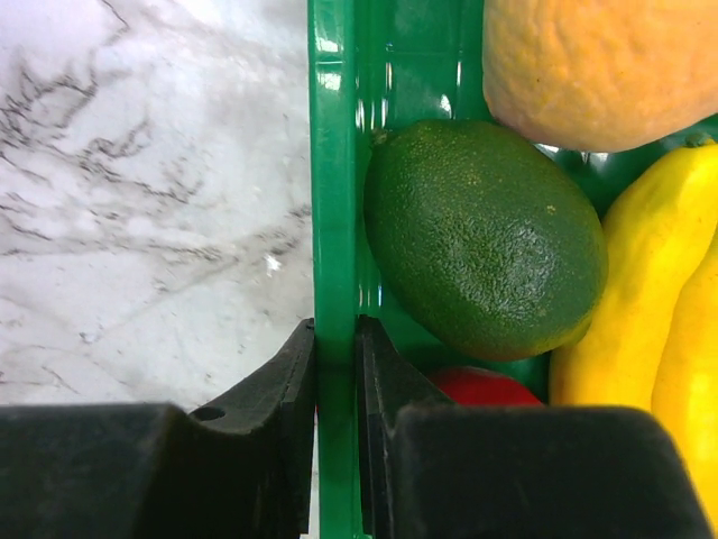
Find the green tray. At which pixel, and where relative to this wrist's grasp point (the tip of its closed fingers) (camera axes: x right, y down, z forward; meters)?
(333,136), offset (-0.002, -0.054, -0.036)

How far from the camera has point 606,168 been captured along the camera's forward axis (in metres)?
0.164

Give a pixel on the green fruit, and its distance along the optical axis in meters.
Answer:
(482,237), 0.116 meters

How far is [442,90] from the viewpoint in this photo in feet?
0.533

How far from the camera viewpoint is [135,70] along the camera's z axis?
0.569 feet

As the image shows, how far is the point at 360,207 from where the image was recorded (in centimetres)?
13.0

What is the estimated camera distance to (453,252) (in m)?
0.117

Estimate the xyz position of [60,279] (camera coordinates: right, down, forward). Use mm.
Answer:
(-137, 3, 197)

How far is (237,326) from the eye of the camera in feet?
0.654

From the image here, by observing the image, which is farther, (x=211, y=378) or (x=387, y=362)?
(x=211, y=378)

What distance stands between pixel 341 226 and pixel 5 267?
17.5 cm

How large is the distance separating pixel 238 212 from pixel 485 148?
0.359 feet

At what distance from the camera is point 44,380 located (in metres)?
0.210

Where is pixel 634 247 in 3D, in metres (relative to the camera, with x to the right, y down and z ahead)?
(0.081, -0.008, 0.130)

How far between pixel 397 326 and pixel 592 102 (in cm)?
10.9

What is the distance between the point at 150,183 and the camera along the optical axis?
0.605 ft

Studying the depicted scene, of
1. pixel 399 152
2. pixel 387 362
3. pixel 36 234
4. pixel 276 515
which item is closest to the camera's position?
pixel 276 515

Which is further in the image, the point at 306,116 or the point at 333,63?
the point at 306,116

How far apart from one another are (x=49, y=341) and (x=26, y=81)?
11.4 centimetres
